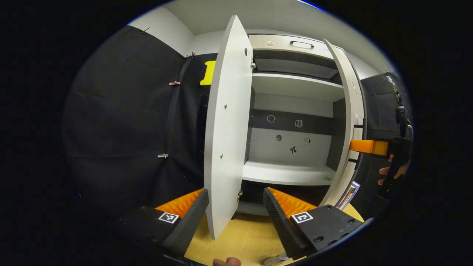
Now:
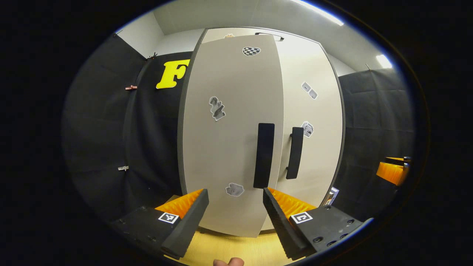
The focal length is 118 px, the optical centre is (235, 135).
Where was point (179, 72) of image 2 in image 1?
hidden
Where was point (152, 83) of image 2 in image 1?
[195, 80]
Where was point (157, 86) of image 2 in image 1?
[201, 83]
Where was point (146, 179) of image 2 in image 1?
[183, 167]
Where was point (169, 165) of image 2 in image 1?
hidden
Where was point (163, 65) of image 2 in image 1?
[204, 64]
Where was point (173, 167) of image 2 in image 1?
hidden
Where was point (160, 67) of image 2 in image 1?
[201, 65]
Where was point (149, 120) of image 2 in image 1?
[193, 113]
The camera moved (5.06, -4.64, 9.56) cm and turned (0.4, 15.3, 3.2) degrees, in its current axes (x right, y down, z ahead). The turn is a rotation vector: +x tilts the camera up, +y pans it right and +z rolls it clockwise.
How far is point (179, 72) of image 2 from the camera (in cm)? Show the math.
Same point in image 1: hidden, so can't triangulate
Estimated depth ≈ 75.0 cm
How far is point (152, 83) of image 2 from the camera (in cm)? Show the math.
Same point in image 1: (195, 80)
Lens distortion: too large to triangulate
Estimated depth ≈ 70.3 cm
